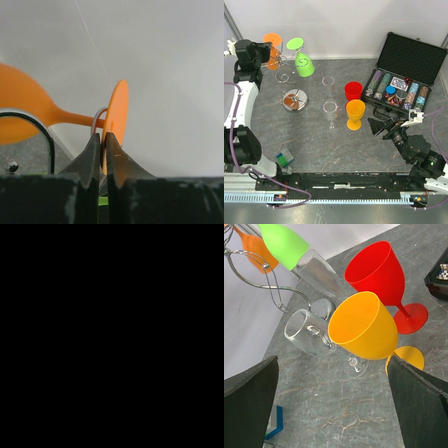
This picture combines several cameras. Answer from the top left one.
Does point <204, 171> or point <194, 115> sit farther from the camera?
point <204, 171>
What is the distance between the camera and point <20, 183>?
1.3 in
So how far away from us is point <191, 108> in this picture?
18.7 in
